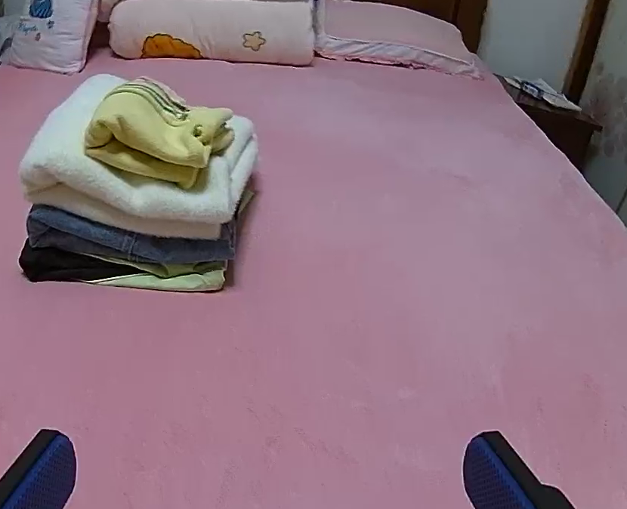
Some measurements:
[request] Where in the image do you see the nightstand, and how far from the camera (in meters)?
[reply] 551,115, 1.66 metres
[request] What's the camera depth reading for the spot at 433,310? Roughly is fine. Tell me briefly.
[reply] Maybe 0.58 metres.
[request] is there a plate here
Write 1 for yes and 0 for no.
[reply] 0
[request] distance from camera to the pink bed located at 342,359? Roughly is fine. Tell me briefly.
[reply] Approximately 0.49 metres.
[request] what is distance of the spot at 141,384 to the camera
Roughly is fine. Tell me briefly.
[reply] Estimated at 0.43 metres.
